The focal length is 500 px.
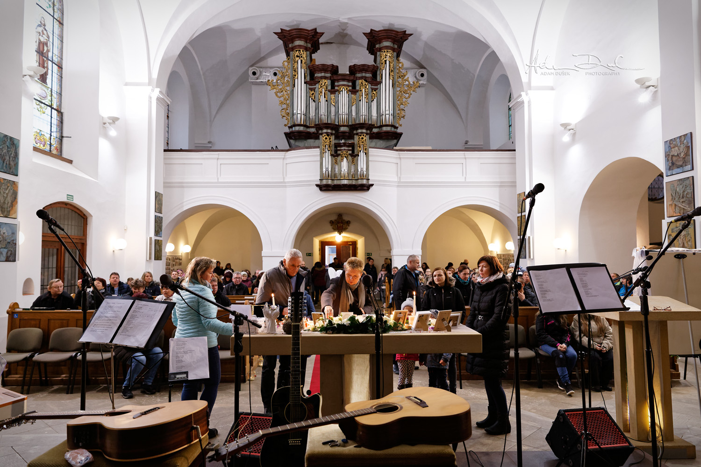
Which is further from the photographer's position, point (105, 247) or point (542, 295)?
point (105, 247)

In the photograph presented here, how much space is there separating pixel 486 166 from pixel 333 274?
6.61 metres

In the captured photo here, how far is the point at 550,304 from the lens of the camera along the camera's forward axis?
10.1 feet

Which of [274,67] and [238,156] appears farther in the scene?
[274,67]

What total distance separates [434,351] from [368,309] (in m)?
1.29

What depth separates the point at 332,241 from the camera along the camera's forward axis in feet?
57.8

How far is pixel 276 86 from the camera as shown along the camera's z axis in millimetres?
13234

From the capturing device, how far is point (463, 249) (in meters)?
17.7

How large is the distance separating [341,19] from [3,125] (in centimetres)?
966

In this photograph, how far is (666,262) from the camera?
416 cm

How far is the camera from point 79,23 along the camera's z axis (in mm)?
10000

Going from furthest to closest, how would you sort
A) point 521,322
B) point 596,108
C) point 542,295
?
point 596,108 > point 521,322 > point 542,295

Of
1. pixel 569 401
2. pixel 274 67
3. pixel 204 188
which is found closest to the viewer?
pixel 569 401

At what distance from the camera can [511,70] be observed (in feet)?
38.8

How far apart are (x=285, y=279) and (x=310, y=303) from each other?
43 centimetres

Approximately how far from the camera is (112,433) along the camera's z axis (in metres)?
2.48

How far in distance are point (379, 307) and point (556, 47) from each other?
1006 cm

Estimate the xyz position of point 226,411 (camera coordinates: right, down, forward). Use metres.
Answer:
(-1.21, 1.75, 4.94)

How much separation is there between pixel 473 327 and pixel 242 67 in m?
13.9

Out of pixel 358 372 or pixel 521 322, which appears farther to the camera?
pixel 521 322

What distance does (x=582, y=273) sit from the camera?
317 centimetres

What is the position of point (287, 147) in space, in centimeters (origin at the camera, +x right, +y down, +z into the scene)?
(-210, -286, 1680)

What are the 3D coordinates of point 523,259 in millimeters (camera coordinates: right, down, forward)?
(4010, 601, 11656)
